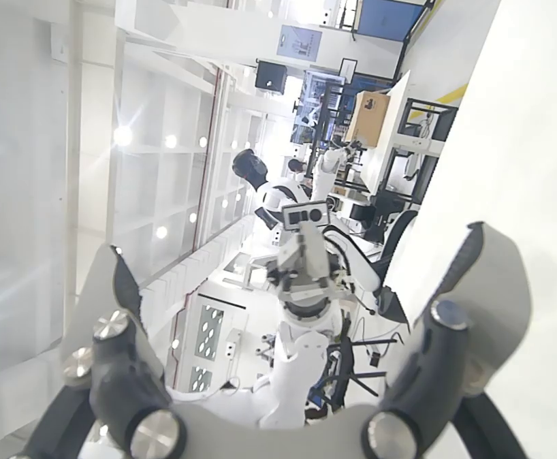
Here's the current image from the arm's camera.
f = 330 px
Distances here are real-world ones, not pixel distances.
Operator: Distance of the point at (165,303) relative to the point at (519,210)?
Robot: about 5.27 m
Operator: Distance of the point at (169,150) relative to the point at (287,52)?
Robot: about 2.22 m
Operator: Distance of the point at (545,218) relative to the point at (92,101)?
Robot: about 3.96 m
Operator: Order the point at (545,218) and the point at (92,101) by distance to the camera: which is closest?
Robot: the point at (545,218)
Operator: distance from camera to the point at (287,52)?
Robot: about 4.00 m
